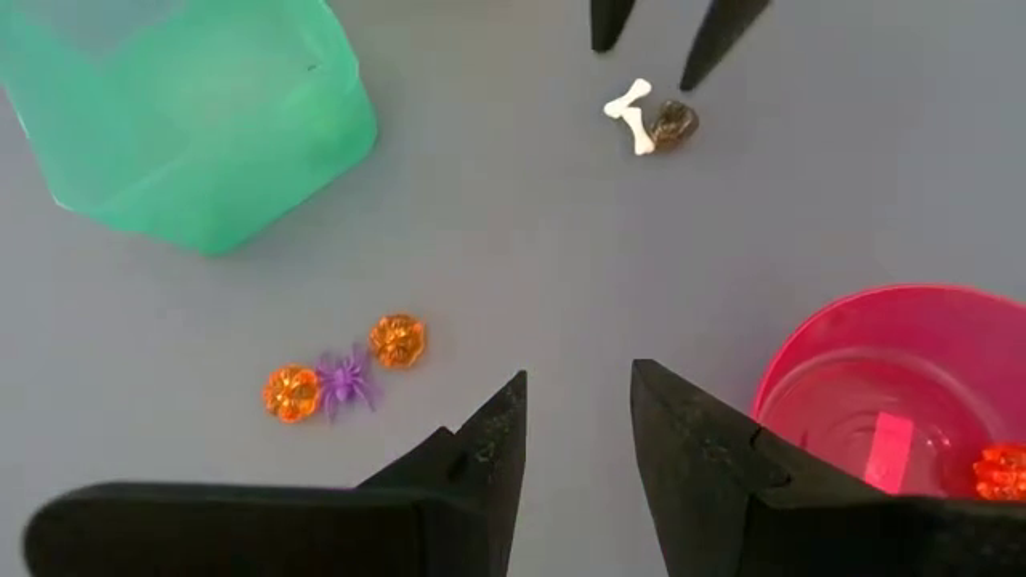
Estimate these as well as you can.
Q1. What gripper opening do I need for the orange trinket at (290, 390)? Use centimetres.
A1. 2.4cm

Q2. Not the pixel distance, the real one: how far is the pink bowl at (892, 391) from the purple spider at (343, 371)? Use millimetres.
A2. 221mm

